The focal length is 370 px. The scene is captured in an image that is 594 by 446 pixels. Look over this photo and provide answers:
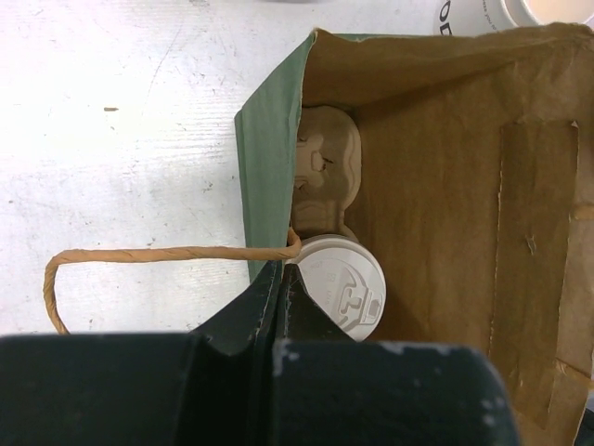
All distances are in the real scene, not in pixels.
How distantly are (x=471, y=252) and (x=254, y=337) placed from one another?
0.614 feet

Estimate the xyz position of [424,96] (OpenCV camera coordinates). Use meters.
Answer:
(0.084, -0.084, 0.234)

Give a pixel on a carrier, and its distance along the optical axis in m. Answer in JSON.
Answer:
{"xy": [325, 171], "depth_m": 0.341}

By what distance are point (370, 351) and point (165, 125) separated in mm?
359

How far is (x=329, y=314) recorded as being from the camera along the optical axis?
0.890 feet

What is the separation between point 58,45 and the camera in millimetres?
317

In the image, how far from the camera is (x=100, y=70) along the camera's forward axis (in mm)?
327

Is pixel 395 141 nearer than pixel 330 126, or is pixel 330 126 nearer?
pixel 395 141

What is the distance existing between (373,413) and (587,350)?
0.185 m

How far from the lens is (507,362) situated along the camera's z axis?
0.200 meters

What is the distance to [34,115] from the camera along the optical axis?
1.057 feet

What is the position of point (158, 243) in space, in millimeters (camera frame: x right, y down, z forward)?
(-138, 17, 367)

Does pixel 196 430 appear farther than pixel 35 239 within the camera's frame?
No

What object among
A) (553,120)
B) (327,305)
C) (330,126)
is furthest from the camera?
(330,126)

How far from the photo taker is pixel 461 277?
9.08 inches

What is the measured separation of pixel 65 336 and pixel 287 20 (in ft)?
1.269

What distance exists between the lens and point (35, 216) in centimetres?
33.7

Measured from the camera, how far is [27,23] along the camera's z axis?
1.012ft
